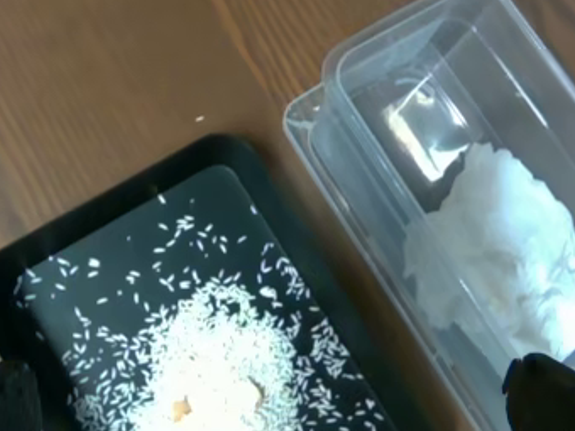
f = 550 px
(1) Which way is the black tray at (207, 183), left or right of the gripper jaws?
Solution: left
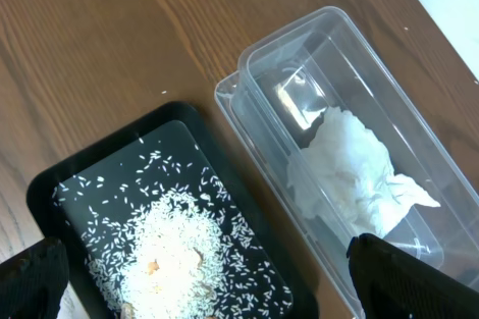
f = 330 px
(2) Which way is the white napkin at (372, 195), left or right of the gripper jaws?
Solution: right
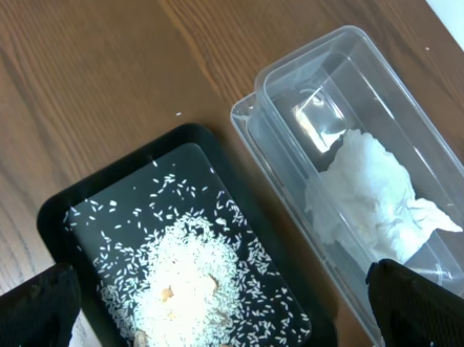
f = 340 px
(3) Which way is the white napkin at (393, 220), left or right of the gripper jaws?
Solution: right
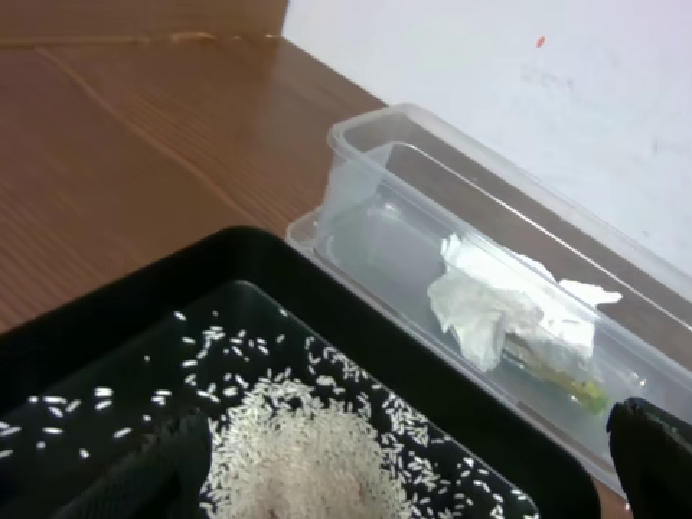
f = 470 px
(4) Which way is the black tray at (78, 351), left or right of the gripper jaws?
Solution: left
